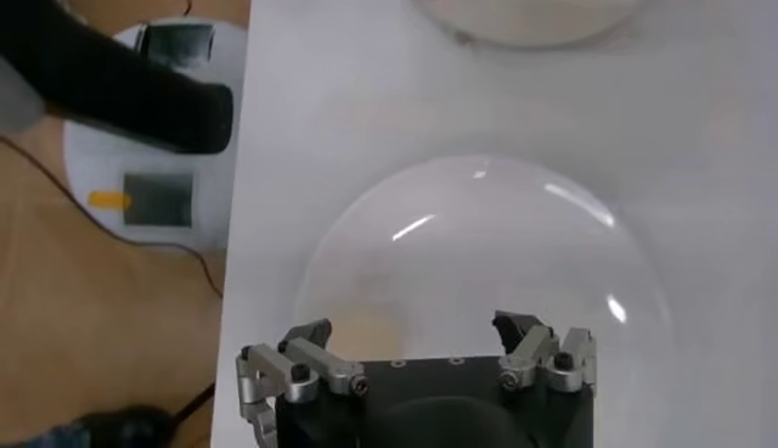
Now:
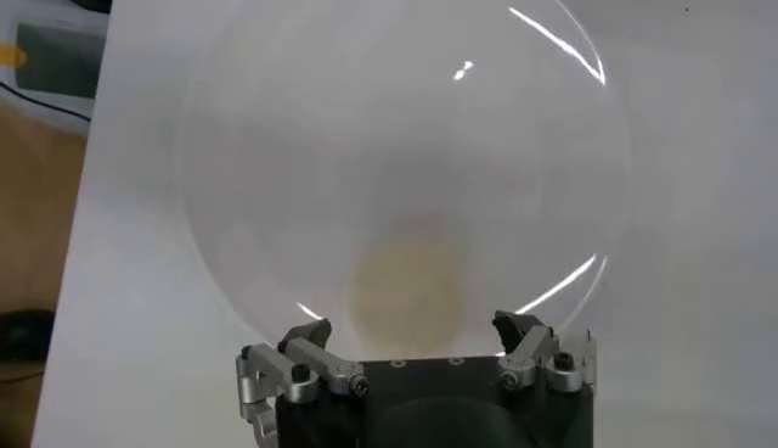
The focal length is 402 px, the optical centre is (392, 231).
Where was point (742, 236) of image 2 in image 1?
out of view
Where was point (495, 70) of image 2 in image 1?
[537, 249]
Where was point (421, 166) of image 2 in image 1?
[482, 339]
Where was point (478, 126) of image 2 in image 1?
[527, 299]
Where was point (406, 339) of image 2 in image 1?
out of view
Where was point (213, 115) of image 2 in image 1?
[313, 317]
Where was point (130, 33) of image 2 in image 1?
[246, 257]
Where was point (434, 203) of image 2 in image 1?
hidden
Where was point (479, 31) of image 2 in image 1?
[519, 219]
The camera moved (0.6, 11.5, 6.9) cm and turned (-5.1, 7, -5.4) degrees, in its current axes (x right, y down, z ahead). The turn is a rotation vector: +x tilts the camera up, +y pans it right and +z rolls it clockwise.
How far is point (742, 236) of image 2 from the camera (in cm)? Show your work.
Match in image 1: out of view, so can't triangulate
Depth by eye: about 32.3 cm
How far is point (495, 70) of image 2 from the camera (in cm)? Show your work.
Match in image 1: (537, 249)
Lens distortion: small
Without the rotation = (537, 249) rotated by (5.1, -7, 5.4) degrees = (483, 224)
Parallax in y = 224 - 70 = 154 px
Pixels from centre = 224 - 231 = -7 px
Depth = (focal length * move down - pixels from centre * move ahead) / parallax = (402 * 11.5 - (-7) * 6.9) / 154 = (4623 - (-48.3)) / 154 = 4671.3 / 154 = 30.3 cm
